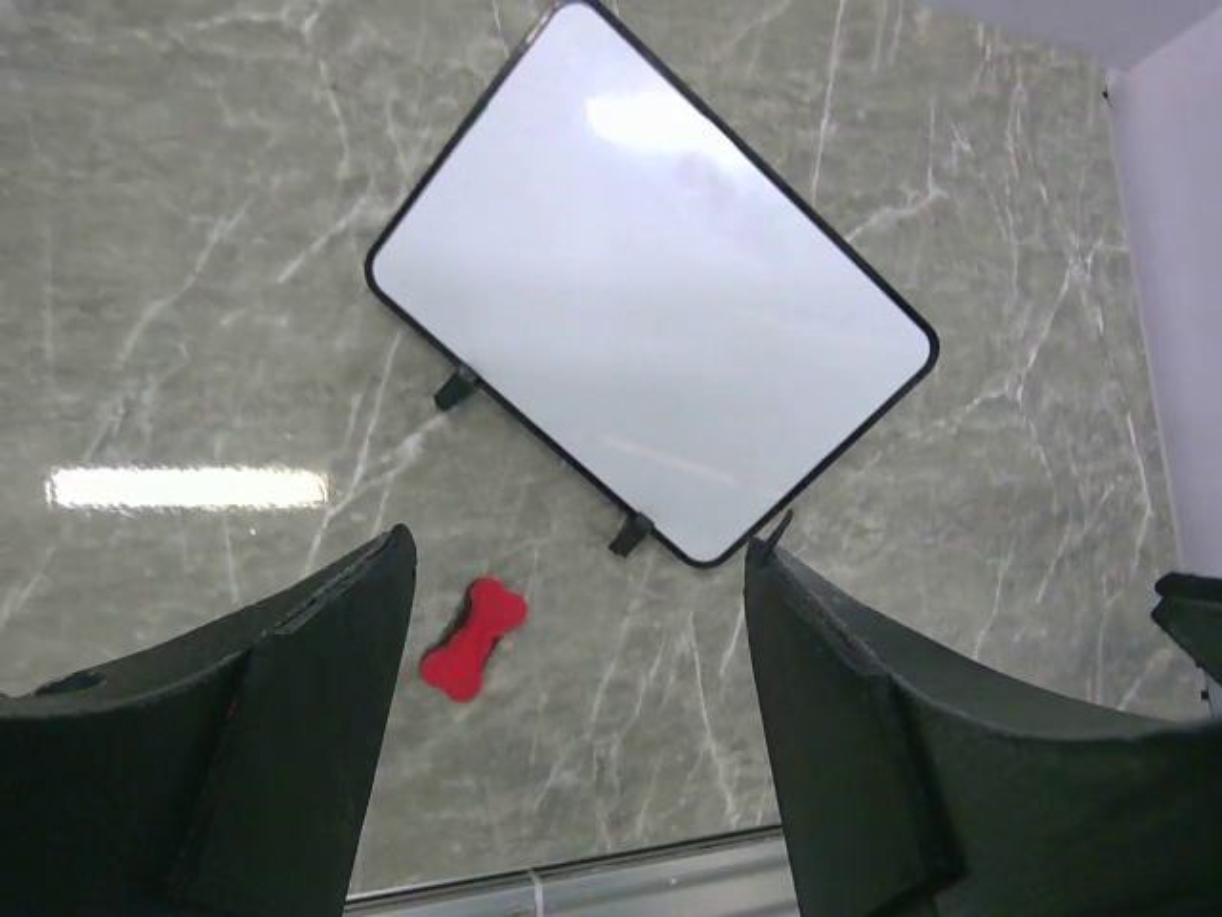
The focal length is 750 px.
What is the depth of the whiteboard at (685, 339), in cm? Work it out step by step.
Actual size ≈ 29.6 cm
Opposite edges: (464, 126), (818, 468)
Apparent size = √((818 - 464)² + (468 - 126)²) = 492 px
Distance = focal length · actual size / apparent size = 750 · 29.6 / 492 = 45.1 cm
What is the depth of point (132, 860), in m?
0.066
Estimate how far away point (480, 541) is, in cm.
48.1
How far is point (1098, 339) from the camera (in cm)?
71.7
